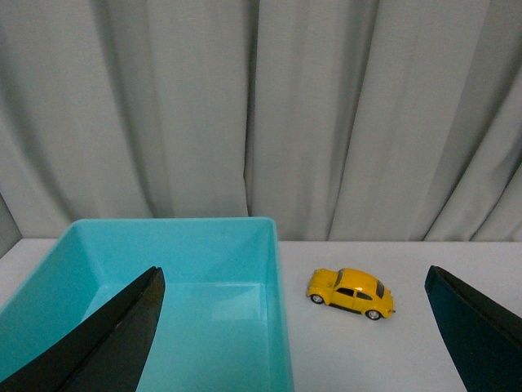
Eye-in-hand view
### In the direction the gripper is pointing, how far off is the bin at column 273, row 244? No need to be exact.
~8 inches

